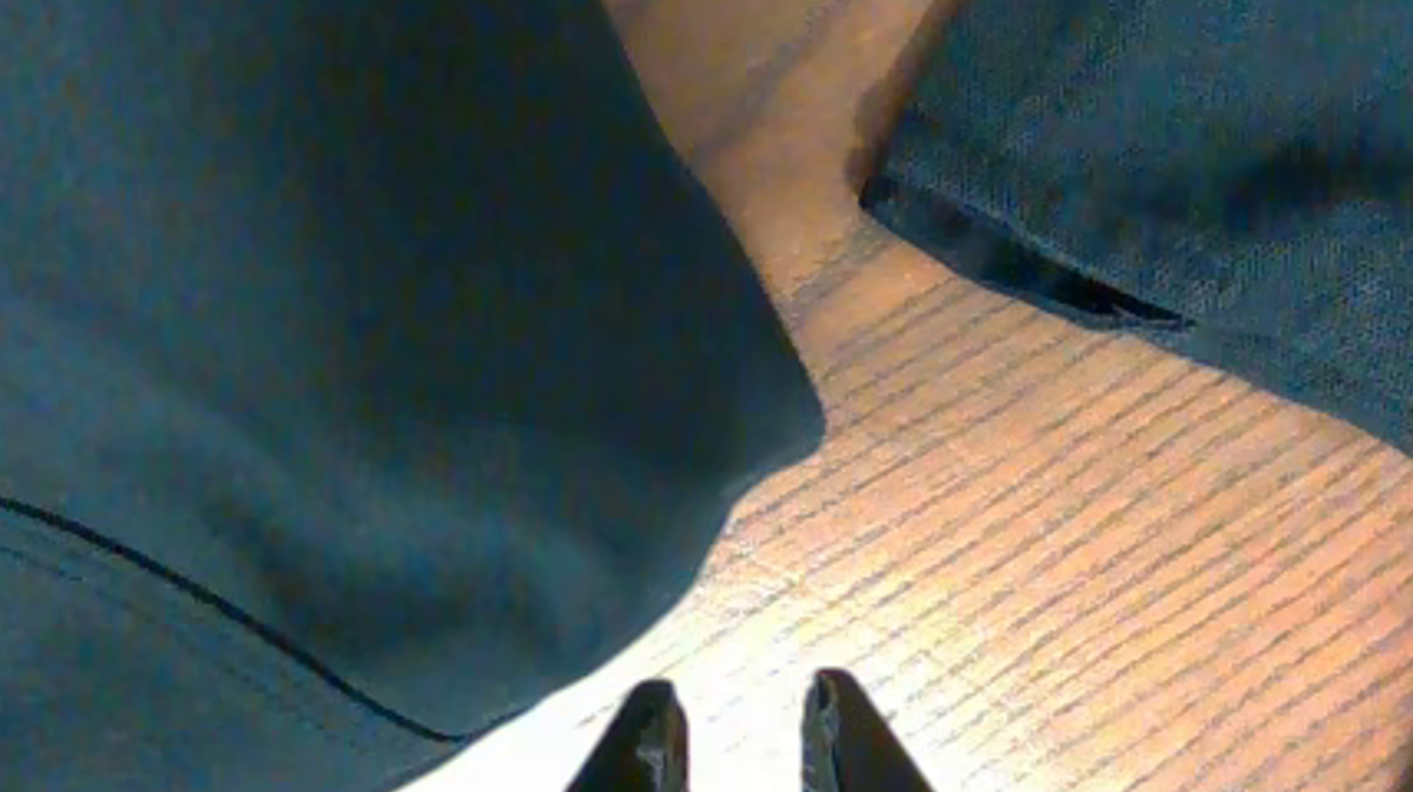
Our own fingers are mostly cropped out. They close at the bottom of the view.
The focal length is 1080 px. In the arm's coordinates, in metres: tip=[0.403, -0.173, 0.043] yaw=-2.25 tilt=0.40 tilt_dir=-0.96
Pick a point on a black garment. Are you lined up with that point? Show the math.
Black garment: pixel (252, 394)
Spot straight below the gripper: (691, 606)
Gap right in the picture ≈ -0.057 m
Gap up in the picture ≈ 0.029 m
Picture right, in the arm's axes = (cos(yaw), sin(yaw)) = (cos(-2.25), sin(-2.25)) = (-0.628, -0.778)
Picture up, in the arm's axes = (-sin(yaw), cos(yaw)) = (0.778, -0.628)
Move = gap right * picture right + gap up * picture up = -0.057 * (-0.628, -0.778) + 0.029 * (0.778, -0.628) = (0.058, 0.026) m
New position = tip + move = (0.403, -0.173) + (0.058, 0.026) = (0.461, -0.147) m
Length of the move = sqrt(0.058^2 + 0.026^2) = 0.064 m
Lined up (within 0.02 m)? 0.064 >= 0.02, so no
